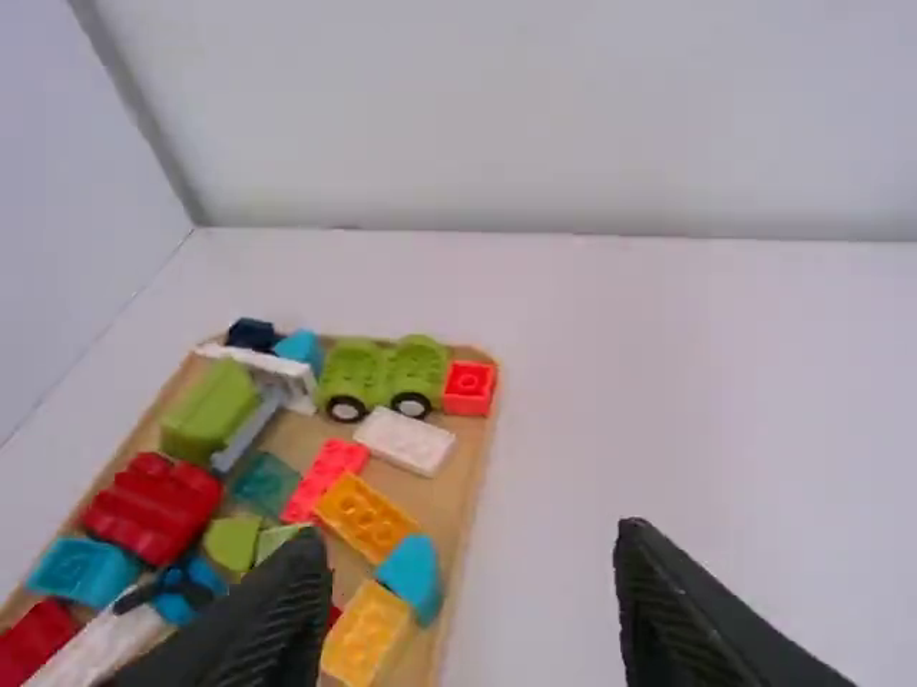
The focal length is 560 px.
Along the camera's viewing axis, the white brick at x=404, y=441 is 37.8 cm out.
The breadth of the white brick at x=404, y=441 is about 3.3 cm.
